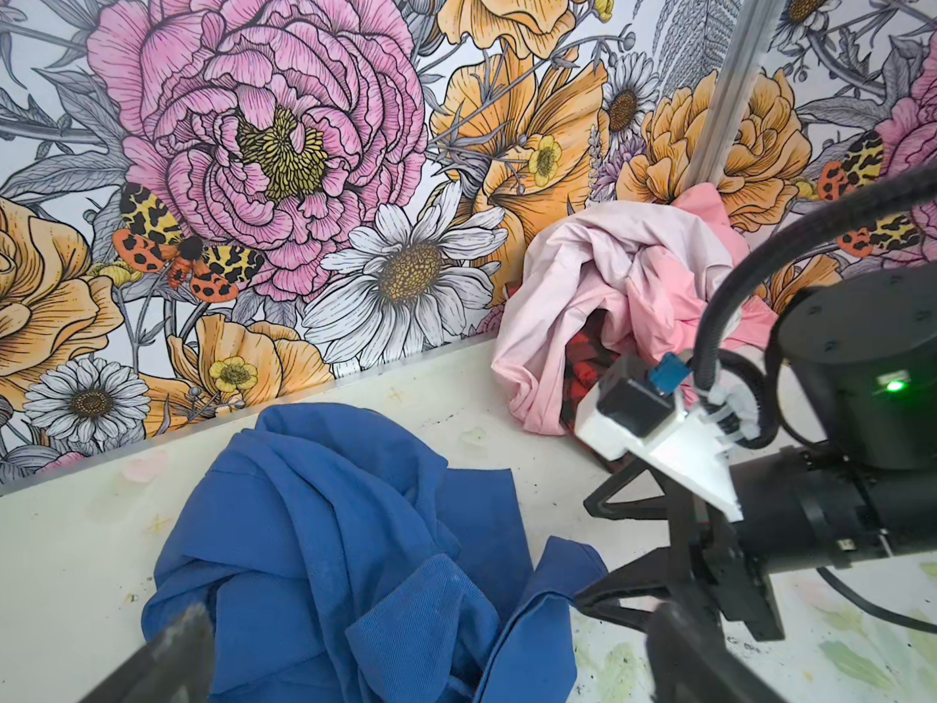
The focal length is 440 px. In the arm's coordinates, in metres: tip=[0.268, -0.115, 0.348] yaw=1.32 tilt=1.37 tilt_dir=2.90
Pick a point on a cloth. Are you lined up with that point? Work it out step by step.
Cloth: pixel (350, 554)
Spot straight below the gripper: below the picture
Gap right in the picture ≈ -0.069 m
Gap up in the picture ≈ 0.159 m
Picture right, in the arm's axes = (cos(yaw), sin(yaw)) = (cos(1.32), sin(1.32)) = (0.248, 0.969)
Picture up, in the arm's axes = (-sin(yaw), cos(yaw)) = (-0.969, 0.248)
Move = gap right * picture right + gap up * picture up = -0.069 * (0.248, 0.969) + 0.159 * (-0.969, 0.248) = (-0.171, -0.027) m
New position = tip + move = (0.268, -0.115) + (-0.171, -0.027) = (0.097, -0.142) m
Length of the move = sqrt((-0.171)^2 + (-0.027)^2) = 0.173 m
Lined up (within 0.02 m)? 0.173 >= 0.02, so no
